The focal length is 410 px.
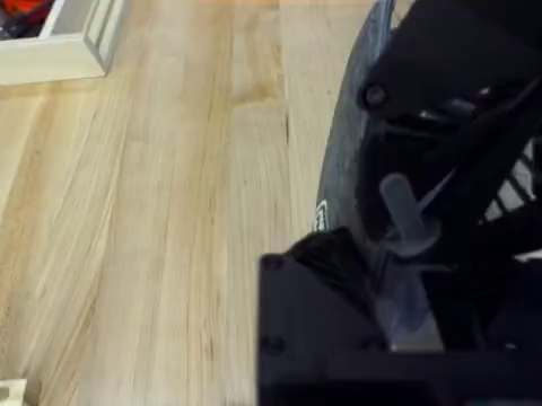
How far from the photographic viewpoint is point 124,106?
370 millimetres

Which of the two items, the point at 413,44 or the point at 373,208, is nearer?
the point at 413,44

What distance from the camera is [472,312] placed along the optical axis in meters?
0.143

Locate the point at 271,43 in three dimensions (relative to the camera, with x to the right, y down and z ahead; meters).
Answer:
(0.001, -0.148, 0.383)

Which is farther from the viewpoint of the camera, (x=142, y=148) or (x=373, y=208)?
(x=142, y=148)

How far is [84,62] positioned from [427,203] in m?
0.352

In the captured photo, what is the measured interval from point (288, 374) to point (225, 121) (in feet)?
0.864

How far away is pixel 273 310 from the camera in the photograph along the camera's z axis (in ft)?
0.442

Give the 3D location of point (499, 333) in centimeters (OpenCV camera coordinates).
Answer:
(7.5, 4.3, 13.2)

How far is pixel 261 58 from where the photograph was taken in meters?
0.375

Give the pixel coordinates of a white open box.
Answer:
[41, 45]

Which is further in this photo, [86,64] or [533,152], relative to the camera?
[86,64]

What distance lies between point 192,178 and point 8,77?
22.5cm

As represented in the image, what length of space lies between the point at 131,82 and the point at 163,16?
9.3 cm

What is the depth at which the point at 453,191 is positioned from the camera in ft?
0.430

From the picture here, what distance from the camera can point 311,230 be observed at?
0.911 ft

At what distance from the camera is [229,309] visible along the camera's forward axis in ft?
0.868

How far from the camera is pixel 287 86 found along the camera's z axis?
0.354m
